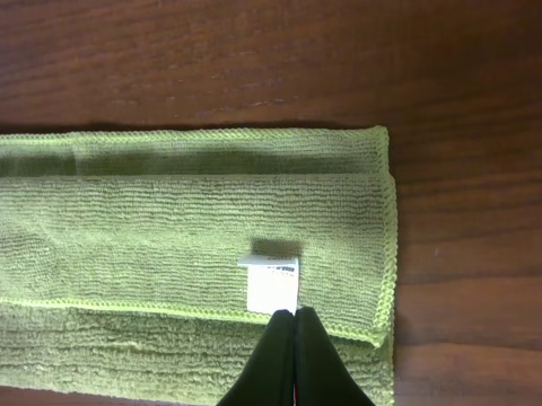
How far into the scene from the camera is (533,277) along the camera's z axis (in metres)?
0.137

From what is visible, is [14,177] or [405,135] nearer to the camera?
[405,135]

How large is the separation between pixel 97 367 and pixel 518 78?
223 mm

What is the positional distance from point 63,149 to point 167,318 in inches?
3.93

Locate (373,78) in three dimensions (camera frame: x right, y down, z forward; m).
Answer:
(0.043, -0.052, 0.150)

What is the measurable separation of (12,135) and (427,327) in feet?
0.728

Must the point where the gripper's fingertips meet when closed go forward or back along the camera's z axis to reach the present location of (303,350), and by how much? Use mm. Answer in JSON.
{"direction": "back", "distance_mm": 24}

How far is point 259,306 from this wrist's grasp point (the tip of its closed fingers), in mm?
59

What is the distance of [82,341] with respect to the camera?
0.593ft

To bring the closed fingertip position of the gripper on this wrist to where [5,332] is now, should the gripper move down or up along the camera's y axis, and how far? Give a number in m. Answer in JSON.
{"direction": "down", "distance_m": 0.032}

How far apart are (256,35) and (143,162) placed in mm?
79

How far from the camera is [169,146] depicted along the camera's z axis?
0.567 ft

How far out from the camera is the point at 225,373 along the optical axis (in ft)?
0.530

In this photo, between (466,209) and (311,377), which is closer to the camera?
(311,377)

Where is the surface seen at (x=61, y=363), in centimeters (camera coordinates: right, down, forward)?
(-10.2, 7.9, 18.3)

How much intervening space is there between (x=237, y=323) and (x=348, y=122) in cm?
9.9

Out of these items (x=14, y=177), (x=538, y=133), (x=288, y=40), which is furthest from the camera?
(x=14, y=177)

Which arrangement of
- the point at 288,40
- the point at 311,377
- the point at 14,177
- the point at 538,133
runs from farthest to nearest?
the point at 14,177
the point at 288,40
the point at 538,133
the point at 311,377

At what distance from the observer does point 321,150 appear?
0.155 metres

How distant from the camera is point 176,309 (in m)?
0.166

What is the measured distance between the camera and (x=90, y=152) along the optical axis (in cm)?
18.4

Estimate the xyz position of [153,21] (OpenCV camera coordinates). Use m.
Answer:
(-0.055, -0.085, 0.174)

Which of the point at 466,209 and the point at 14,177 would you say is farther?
the point at 14,177

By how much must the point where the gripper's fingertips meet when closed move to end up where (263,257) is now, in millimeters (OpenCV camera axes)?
(-7, -12, 54)

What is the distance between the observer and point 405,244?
14.9 cm

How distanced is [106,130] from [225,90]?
6.4 centimetres

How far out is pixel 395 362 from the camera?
0.498ft
